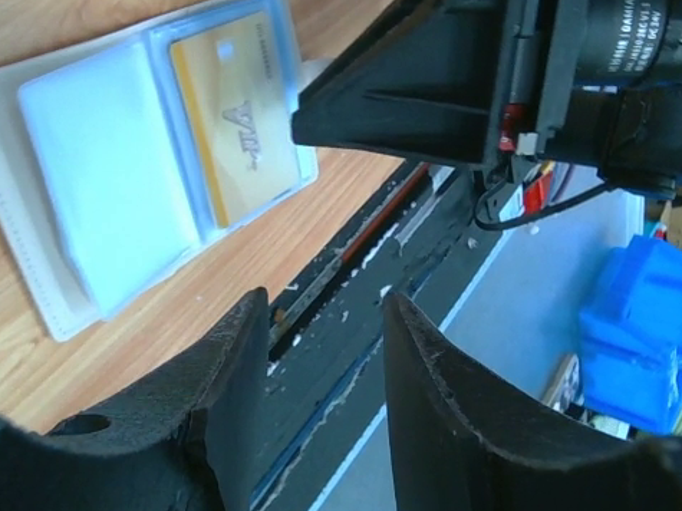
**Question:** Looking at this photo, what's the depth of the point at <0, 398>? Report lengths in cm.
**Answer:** approximately 23.4 centimetres

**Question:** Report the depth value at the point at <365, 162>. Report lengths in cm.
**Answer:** approximately 37.3 centimetres

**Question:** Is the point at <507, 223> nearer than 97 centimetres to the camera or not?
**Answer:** yes

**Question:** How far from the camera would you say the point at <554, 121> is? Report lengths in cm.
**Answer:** approximately 23.0 centimetres

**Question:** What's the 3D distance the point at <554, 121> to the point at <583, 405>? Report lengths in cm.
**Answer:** approximately 74.2 centimetres

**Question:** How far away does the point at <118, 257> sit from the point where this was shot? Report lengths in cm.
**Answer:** approximately 24.0 centimetres

